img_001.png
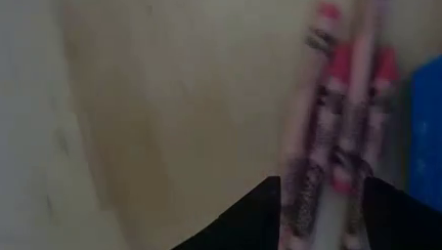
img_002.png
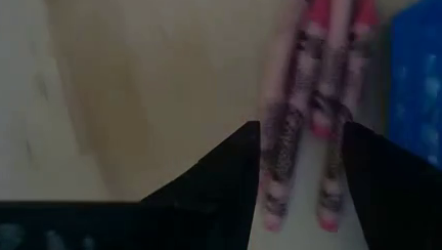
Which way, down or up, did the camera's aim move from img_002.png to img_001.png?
up

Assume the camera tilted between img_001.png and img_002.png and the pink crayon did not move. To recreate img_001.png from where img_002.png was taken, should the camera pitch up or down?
up

